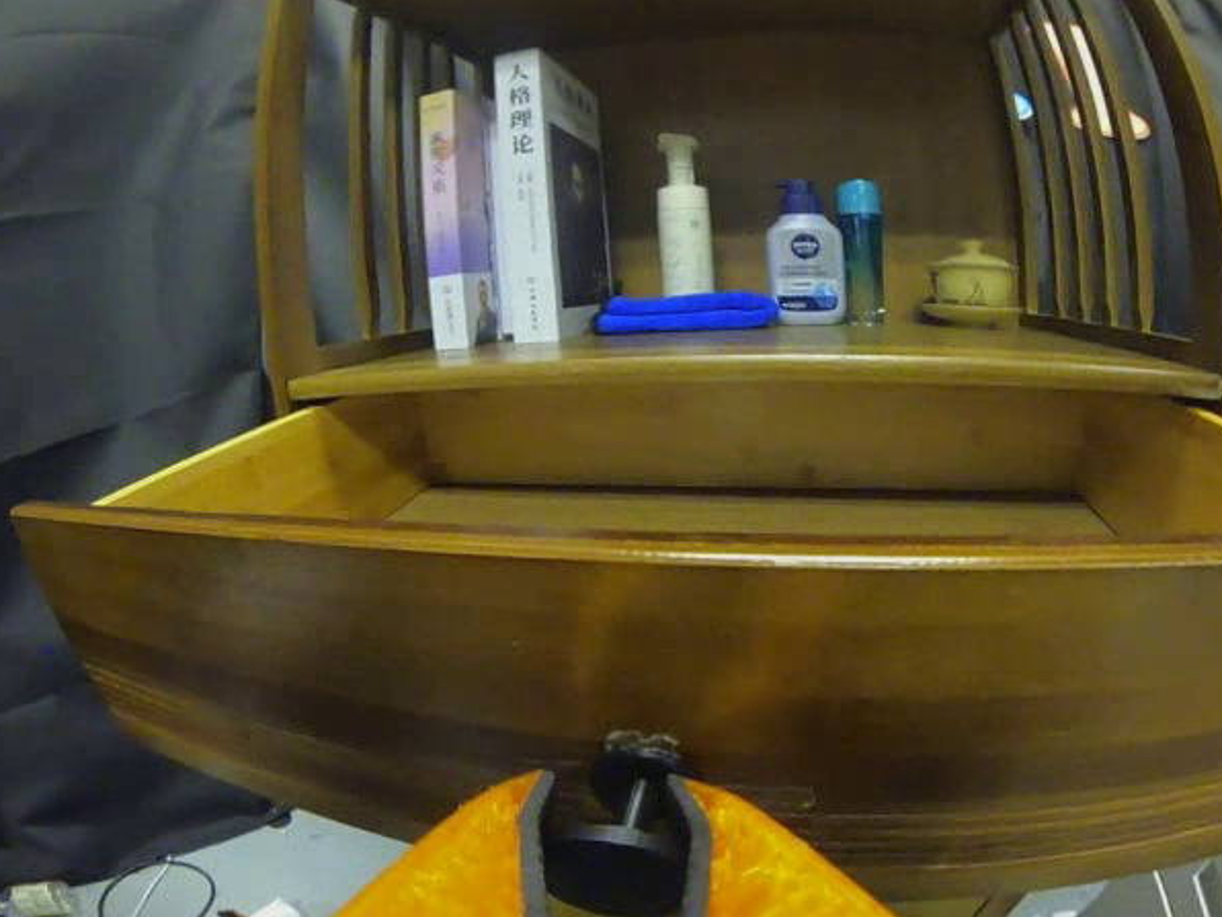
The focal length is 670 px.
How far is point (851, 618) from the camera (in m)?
0.124
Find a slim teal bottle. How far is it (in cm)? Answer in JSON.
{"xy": [862, 249], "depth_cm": 48.4}
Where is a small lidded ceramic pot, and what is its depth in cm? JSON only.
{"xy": [972, 282], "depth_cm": 45.7}
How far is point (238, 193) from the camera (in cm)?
77.1
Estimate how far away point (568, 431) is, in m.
0.455
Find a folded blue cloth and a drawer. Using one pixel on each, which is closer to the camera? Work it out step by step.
Folded blue cloth: at (687, 306), depth: about 48.2 cm
Drawer: at (735, 675), depth: about 13.6 cm
Comparison: 13.6 < 48.2
Closer to the camera: drawer
